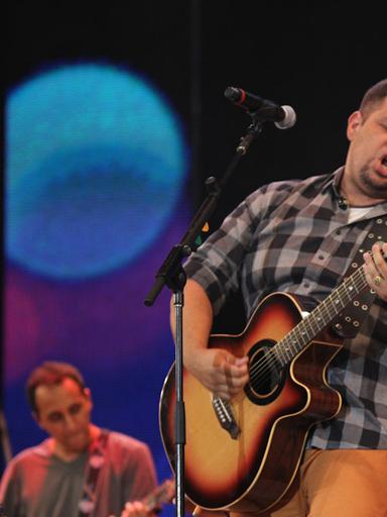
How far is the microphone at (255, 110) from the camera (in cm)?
640.6
